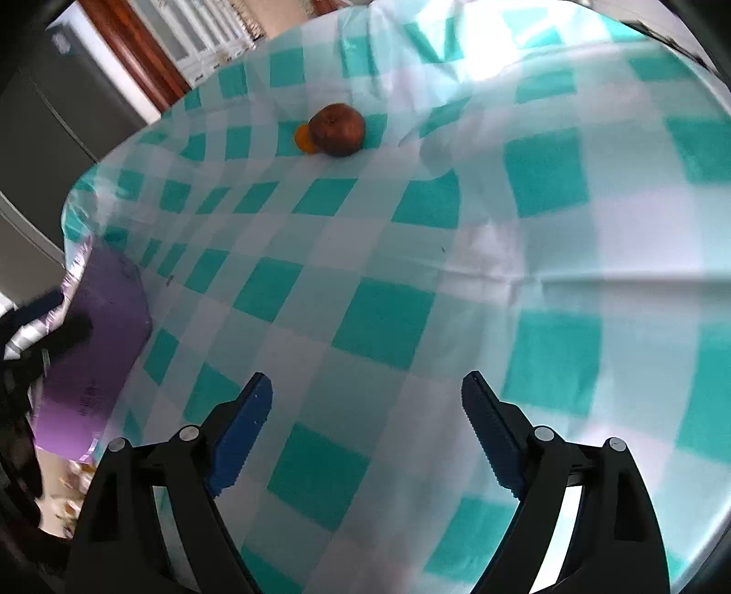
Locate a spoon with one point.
not in frame

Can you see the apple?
yes

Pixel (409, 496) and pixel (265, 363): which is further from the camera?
pixel (265, 363)

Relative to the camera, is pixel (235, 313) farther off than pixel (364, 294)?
yes

